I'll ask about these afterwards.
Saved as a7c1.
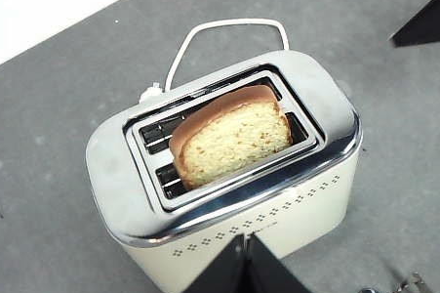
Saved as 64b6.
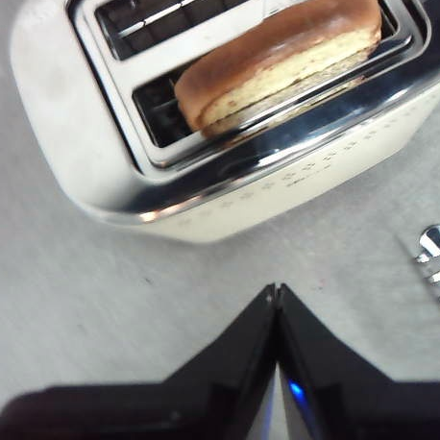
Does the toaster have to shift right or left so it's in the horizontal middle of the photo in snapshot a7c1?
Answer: left
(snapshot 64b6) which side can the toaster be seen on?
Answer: left
